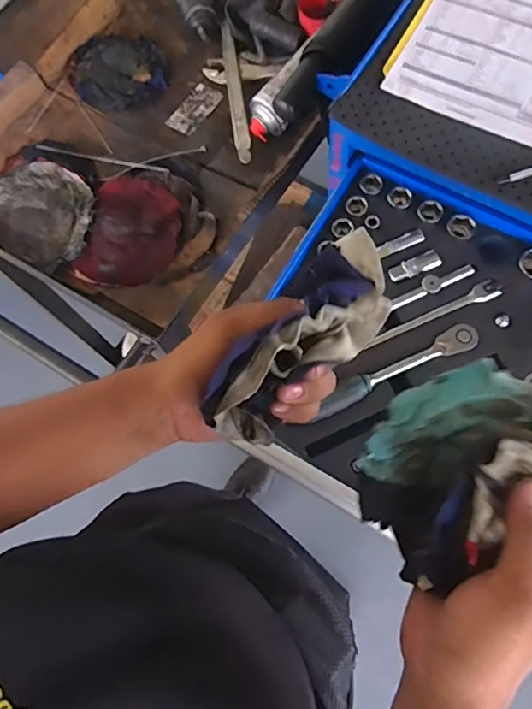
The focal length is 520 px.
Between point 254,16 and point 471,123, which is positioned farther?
point 254,16

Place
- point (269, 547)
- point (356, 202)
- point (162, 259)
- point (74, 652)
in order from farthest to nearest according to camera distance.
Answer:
1. point (162, 259)
2. point (356, 202)
3. point (269, 547)
4. point (74, 652)

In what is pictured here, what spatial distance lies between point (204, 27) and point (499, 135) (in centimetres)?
53.1

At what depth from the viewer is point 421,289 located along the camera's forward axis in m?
0.63

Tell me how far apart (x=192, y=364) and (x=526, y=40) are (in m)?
0.62

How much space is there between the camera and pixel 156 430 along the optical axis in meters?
0.36

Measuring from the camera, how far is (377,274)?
1.099 ft

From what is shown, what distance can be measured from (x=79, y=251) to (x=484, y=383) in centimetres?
62.3

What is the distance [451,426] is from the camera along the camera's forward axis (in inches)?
12.02

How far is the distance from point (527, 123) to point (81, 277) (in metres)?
0.61

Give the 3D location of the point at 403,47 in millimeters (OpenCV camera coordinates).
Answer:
(174, -389, 644)

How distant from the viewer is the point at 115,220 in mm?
764

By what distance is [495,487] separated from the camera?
27.8 cm

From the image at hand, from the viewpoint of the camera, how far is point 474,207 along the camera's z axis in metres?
0.64

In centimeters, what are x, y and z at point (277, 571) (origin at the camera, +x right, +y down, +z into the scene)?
(1.2, 20.7, 50.6)

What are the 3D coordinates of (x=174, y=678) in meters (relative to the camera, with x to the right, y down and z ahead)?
(-0.050, 0.181, 0.302)

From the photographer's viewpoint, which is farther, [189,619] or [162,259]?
[162,259]

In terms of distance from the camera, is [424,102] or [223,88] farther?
[223,88]

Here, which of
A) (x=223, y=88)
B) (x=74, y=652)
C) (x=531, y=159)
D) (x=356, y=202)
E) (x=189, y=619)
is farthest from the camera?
(x=223, y=88)

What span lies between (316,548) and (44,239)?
995 millimetres

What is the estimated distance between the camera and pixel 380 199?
674mm

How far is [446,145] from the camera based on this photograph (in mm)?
600

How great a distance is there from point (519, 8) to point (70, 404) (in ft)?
2.37
